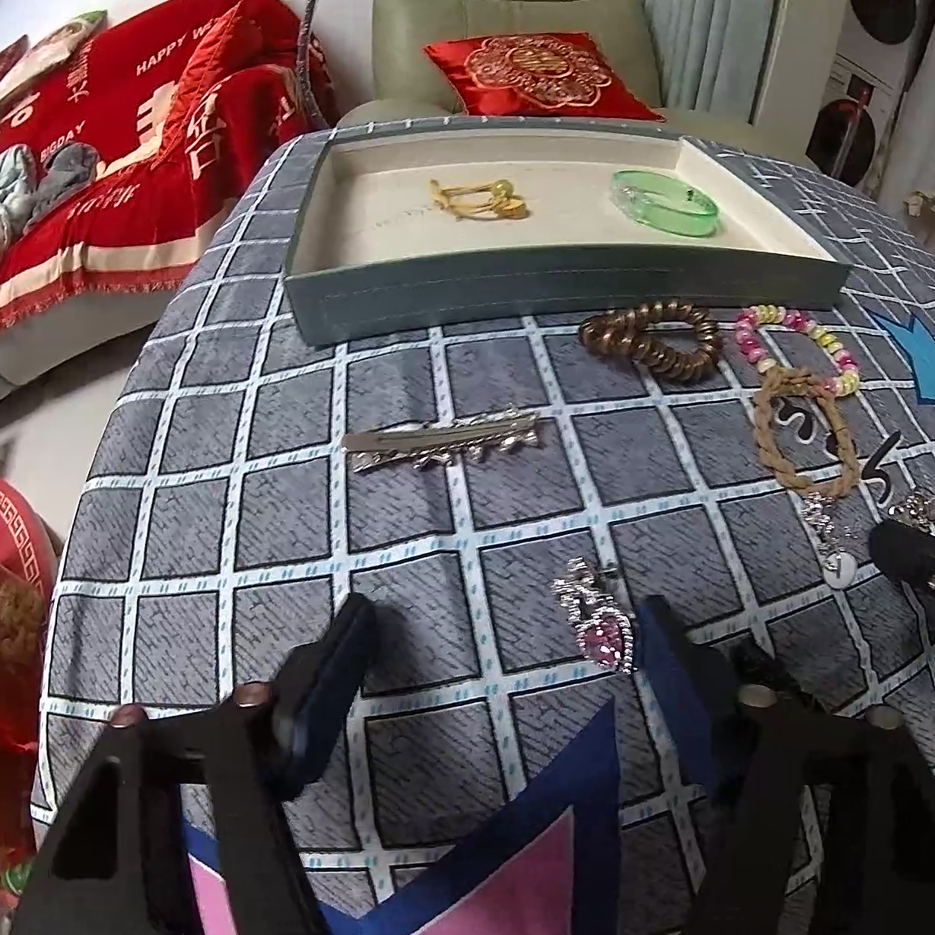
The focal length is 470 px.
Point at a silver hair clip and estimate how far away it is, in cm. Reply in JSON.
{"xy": [425, 445], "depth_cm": 15.1}
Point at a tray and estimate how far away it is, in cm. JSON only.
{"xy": [434, 274], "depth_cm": 16.3}
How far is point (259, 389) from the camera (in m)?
0.168
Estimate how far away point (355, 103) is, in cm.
111.5
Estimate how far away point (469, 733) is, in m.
0.105
